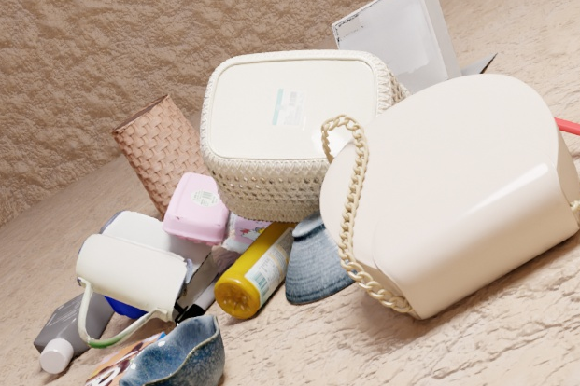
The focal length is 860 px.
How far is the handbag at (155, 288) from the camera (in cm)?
102.8
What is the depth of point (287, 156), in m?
0.880
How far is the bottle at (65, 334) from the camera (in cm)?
117.9
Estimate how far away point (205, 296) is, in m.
1.019
